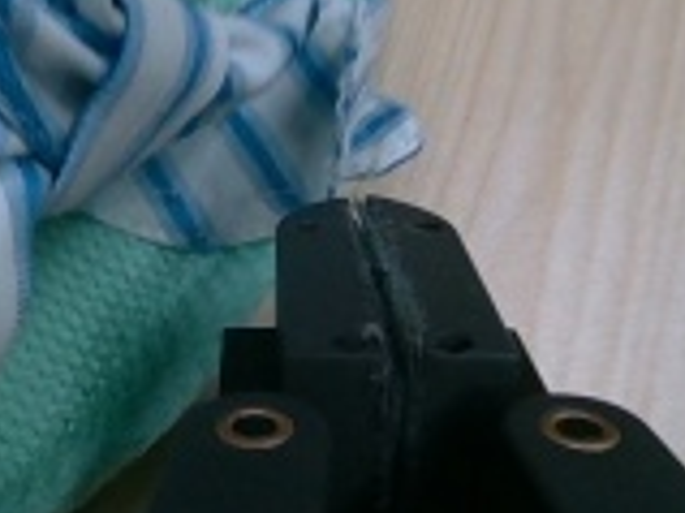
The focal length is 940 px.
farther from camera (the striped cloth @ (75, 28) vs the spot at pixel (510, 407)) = striped cloth @ (75, 28)
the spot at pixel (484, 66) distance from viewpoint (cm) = 15.6
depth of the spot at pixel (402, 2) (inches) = 6.2
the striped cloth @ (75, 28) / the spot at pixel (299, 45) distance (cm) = 3.6
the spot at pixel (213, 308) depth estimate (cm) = 11.1
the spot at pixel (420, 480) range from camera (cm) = 7.9
